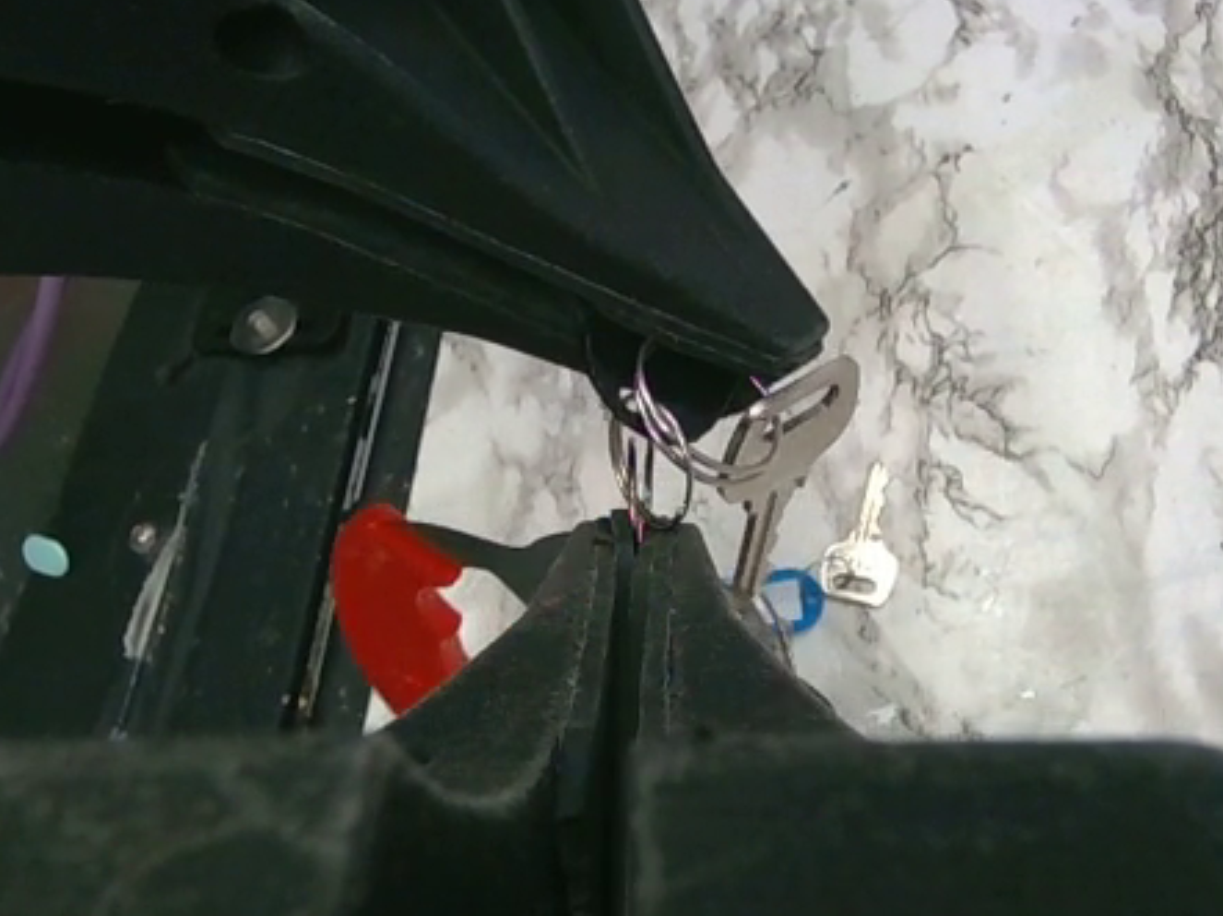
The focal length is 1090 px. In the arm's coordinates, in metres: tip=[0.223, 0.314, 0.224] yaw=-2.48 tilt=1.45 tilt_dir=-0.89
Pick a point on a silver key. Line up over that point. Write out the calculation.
Silver key: pixel (803, 413)
Spot straight below the gripper: (791, 852)
Gap right in the image ≈ 0.022 m
Gap up in the image ≈ 0.014 m
Image right, in the arm's axes = (cos(yaw), sin(yaw)) = (cos(-2.48), sin(-2.48)) = (-0.789, -0.614)
Image up, in the arm's axes = (-sin(yaw), cos(yaw)) = (0.614, -0.789)
Move = gap right × image right + gap up × image up = 0.022 × (-0.789, -0.614) + 0.014 × (0.614, -0.789) = (-0.009, -0.025) m
New position = tip + move = (0.223, 0.314) + (-0.009, -0.025) = (0.214, 0.289) m
Distance to move = √((-0.009)² + (-0.025)²) = 0.027 m
Lined up already (within 0.02 m)? 0.027 ≥ 0.02, so no
